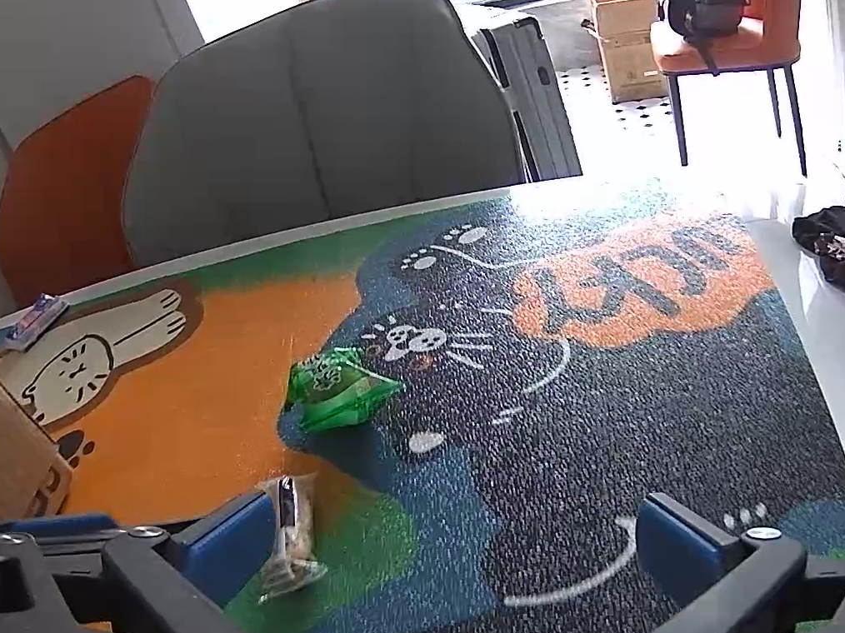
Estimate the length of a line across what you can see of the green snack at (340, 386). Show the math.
Real span ≈ 3.9 cm
Edge pixels: (324, 351), (357, 424)
Span in pixels = √((357 − 324)² + (424 − 351)²) = 80 px
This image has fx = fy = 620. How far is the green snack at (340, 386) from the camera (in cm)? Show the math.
Depth = focal length × real span / span in pixels = 620 × 3.9 / 80 = 30.2 cm
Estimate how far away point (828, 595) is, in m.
0.075
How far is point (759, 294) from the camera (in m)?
0.293
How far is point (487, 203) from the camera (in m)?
0.439
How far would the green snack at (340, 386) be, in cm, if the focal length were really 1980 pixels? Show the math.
Depth = focal length × real span / span in pixels = 1980 × 3.9 / 80 = 96.5 cm
